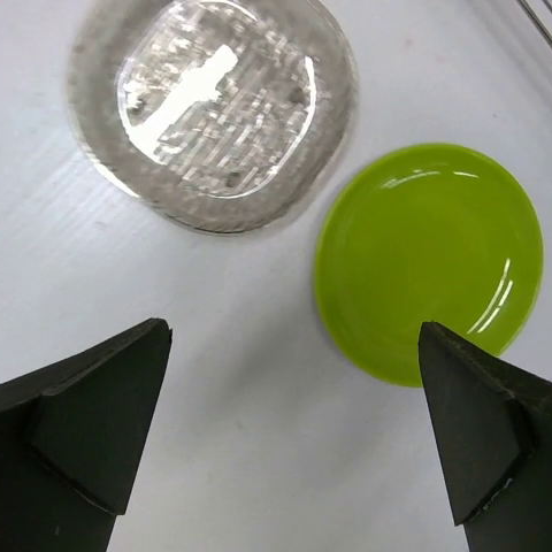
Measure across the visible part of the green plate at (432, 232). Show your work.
Actual size: about 15.2 cm
Edges: (317, 306), (535, 216)
Apparent size = sqrt((535 - 317)^2 + (306 - 216)^2) = 236 px
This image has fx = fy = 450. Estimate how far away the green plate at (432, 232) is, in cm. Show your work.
Distance = focal length * actual size / apparent size = 450 * 15.2 / 236 = 29.0 cm
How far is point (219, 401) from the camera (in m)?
0.29
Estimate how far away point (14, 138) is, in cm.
25.0
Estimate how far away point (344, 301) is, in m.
0.28
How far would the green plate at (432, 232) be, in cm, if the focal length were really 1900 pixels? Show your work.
Distance = focal length * actual size / apparent size = 1900 * 15.2 / 236 = 122.4 cm
